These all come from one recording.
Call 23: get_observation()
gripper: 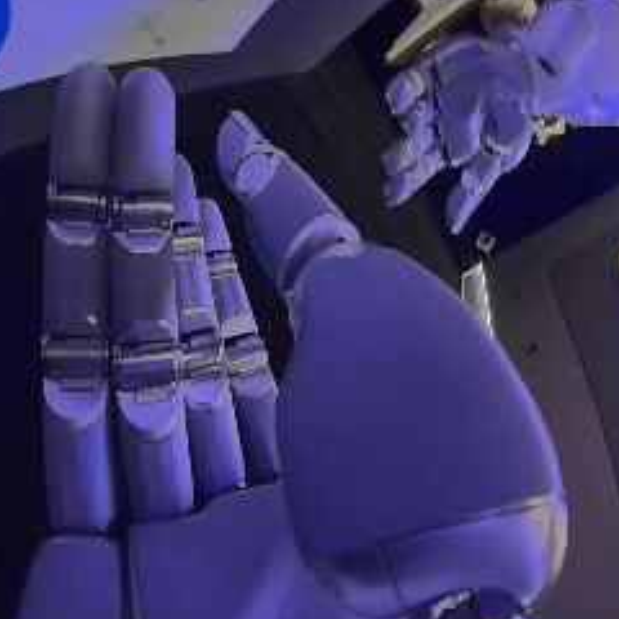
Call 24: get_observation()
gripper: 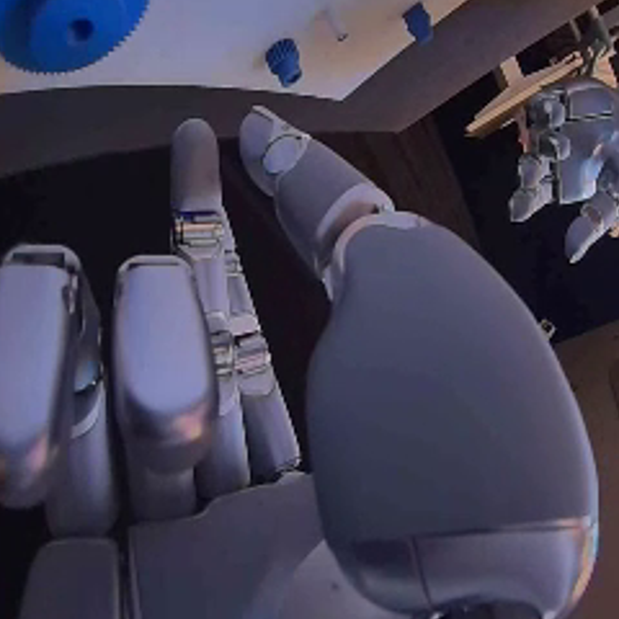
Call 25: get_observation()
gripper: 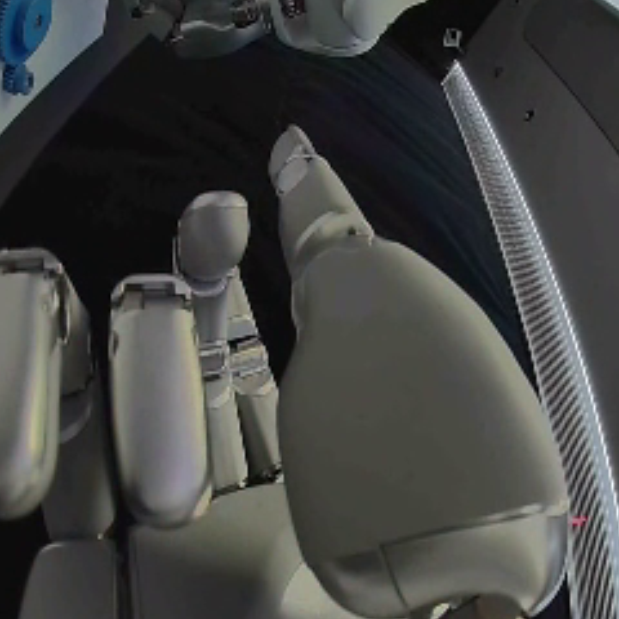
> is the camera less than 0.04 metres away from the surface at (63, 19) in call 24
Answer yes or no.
No.
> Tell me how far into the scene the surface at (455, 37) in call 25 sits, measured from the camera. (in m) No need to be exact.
~2.5 metres.
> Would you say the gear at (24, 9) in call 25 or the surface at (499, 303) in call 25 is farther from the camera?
The surface at (499, 303) in call 25.
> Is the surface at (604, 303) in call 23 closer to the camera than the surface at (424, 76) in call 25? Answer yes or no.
Yes.
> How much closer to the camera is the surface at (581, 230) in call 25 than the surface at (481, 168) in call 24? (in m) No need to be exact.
1.2 metres.
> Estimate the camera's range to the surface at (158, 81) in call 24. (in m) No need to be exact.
~0.2 metres.
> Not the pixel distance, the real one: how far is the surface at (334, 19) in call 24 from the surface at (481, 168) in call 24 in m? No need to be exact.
~2.8 metres.
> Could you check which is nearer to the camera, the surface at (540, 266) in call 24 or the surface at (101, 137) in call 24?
The surface at (101, 137) in call 24.
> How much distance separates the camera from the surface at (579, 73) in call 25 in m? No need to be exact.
~1.5 metres.
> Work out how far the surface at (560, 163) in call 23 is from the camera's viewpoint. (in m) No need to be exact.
~2.5 metres.
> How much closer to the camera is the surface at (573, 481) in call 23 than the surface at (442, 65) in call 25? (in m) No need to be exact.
1.4 metres.
